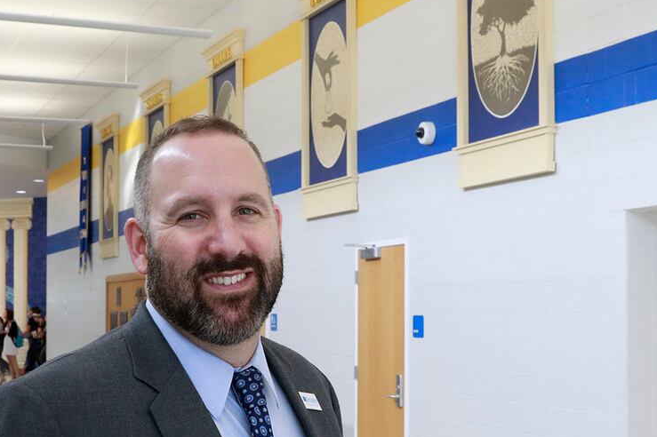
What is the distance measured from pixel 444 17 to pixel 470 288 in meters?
1.96

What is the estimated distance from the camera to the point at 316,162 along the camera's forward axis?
32.2 ft

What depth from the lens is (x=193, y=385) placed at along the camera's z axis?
1.40 meters

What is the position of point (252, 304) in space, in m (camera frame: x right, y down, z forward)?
(-0.10, 0.12, 1.45)

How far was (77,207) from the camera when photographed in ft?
63.1

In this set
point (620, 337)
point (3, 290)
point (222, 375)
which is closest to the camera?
point (222, 375)

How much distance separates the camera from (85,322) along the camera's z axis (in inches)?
709

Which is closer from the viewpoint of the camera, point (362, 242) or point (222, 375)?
point (222, 375)

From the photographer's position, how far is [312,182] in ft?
32.4

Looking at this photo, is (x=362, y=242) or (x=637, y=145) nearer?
(x=637, y=145)

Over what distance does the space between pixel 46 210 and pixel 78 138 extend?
19.4 ft

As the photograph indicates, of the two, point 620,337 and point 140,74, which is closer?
point 620,337

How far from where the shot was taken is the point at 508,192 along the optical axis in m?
7.01

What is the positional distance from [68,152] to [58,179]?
96cm

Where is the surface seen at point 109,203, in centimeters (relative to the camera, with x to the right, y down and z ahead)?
(-339, -22, 1668)

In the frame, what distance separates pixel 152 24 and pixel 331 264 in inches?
202

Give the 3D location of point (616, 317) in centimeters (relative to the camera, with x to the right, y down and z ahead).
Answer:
(159, 55, 600)

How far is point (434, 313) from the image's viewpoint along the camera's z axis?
780 cm

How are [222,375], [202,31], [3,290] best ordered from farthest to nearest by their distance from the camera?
[3,290], [202,31], [222,375]

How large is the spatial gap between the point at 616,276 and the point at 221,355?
488cm

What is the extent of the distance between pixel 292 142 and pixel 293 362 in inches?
343

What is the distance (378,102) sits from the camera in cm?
873

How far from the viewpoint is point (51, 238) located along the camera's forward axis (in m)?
20.8
